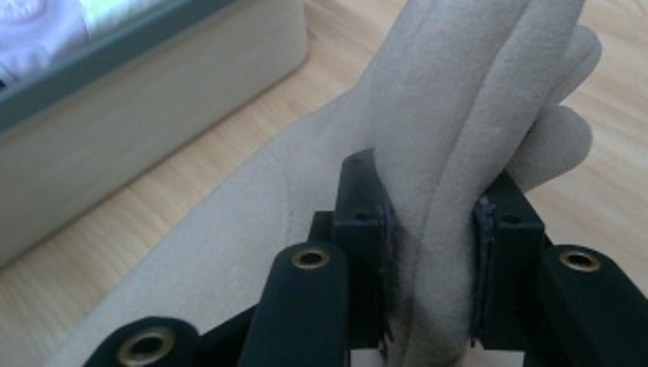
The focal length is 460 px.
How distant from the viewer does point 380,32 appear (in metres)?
0.32

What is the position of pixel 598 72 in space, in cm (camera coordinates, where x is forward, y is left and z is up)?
(27.2, -17.4, 7.0)

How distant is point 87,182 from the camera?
255 mm

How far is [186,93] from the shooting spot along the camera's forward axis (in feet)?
0.85

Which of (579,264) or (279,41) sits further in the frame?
(279,41)

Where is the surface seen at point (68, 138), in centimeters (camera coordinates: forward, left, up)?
(23.0, 12.0, 2.2)

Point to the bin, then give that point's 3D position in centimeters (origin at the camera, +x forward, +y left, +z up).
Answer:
[140, 53], at (22.2, 8.5, 6.1)

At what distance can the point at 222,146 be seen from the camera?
0.28 metres

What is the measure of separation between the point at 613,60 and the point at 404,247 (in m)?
0.27

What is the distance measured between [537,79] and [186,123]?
0.754ft

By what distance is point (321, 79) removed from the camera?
305 mm

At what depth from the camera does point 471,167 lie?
8.1 centimetres

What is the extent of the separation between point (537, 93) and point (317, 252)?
0.154 ft

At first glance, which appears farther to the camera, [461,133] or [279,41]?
[279,41]

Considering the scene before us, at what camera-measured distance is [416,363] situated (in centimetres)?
9.1

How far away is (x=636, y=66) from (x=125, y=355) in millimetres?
322

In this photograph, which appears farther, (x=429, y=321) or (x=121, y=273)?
(x=121, y=273)

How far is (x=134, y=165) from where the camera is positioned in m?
0.27
